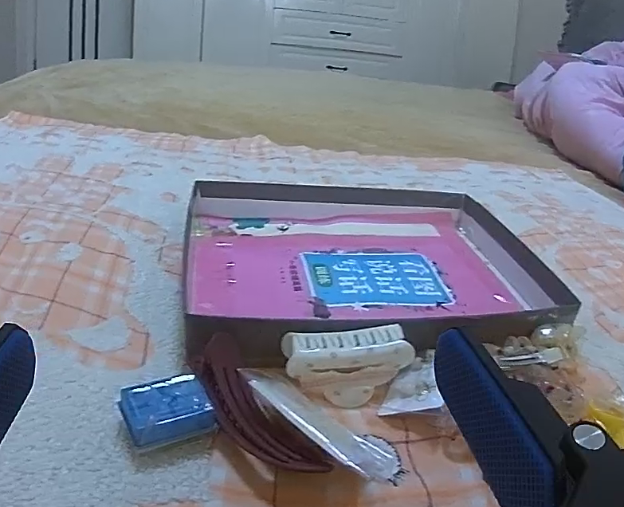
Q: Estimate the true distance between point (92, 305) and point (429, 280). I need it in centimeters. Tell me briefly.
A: The direct distance between point (92, 305) and point (429, 280) works out to 28.1 centimeters.
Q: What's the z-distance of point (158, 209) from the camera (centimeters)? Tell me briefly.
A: Point (158, 209) is at a depth of 48.6 centimeters.
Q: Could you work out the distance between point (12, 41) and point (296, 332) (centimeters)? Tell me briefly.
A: Between point (12, 41) and point (296, 332), the distance is 349.7 centimeters.
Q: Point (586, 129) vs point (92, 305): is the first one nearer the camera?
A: no
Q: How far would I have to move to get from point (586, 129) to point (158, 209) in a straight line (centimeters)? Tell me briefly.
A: Point (158, 209) lies at a distance from point (586, 129) of about 87.5 centimeters.
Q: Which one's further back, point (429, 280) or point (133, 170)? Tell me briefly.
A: Of point (429, 280) and point (133, 170), the one farther from the camera is point (133, 170).
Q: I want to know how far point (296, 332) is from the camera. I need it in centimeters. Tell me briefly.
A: The distance between the lens and point (296, 332) is 29.6 centimeters.
